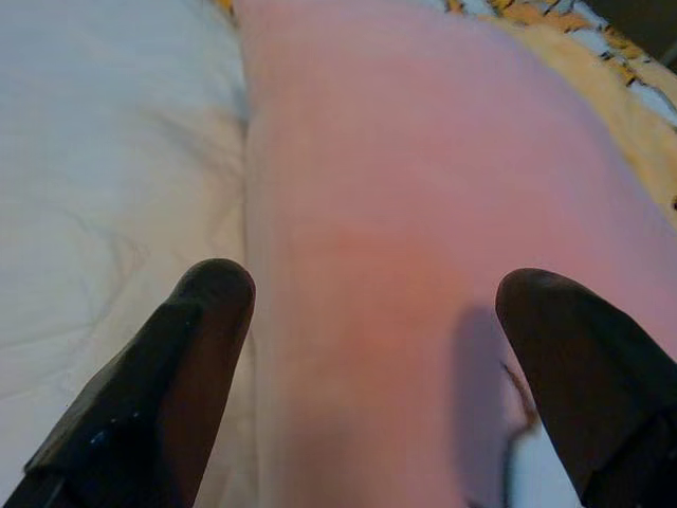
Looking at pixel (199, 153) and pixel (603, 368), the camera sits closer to pixel (603, 368).
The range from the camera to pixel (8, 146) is 10.6 inches.
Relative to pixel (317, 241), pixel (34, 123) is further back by 4.8 inches.
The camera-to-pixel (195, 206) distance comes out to 11.2 inches.
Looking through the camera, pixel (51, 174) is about 10.5 inches away.
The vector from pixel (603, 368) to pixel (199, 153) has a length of 11.8 inches.
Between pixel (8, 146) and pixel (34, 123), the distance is 1.0 inches.
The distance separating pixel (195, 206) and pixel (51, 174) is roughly 3.5 inches.
